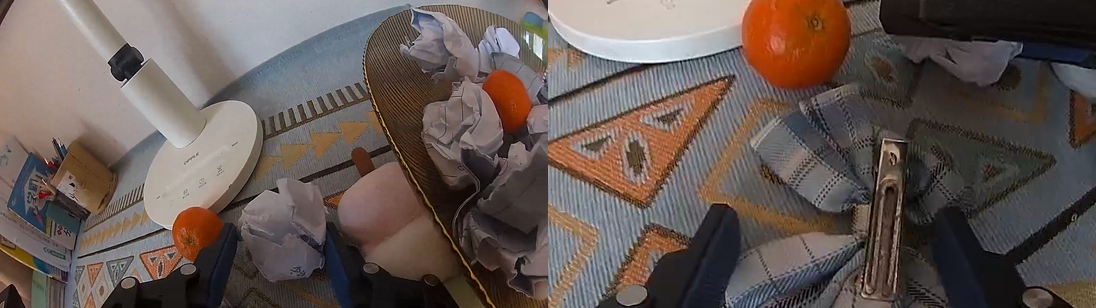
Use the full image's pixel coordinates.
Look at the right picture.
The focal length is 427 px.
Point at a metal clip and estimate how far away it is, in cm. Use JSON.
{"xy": [883, 225], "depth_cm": 11.5}
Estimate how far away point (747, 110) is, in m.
0.154
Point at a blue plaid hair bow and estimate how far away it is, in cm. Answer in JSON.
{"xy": [796, 287], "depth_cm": 10.6}
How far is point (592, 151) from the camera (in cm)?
13.7
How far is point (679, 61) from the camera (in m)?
0.166
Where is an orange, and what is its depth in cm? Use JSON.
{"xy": [796, 32], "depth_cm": 13.8}
